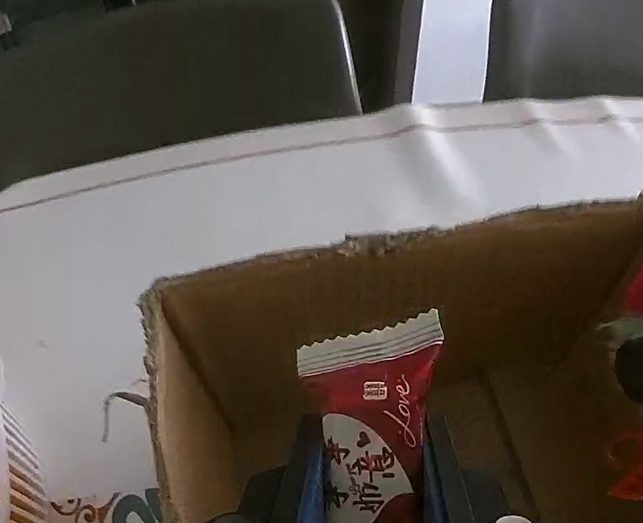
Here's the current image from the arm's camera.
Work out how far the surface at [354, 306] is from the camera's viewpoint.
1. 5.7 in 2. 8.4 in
2
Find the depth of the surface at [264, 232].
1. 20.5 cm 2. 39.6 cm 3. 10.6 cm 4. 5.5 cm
2
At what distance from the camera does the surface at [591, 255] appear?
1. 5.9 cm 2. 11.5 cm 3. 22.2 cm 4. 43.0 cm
3
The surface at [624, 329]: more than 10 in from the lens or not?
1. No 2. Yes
1
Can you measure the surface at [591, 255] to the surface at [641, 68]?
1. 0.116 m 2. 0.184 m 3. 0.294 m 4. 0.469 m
4
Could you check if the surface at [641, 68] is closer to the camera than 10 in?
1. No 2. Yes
1
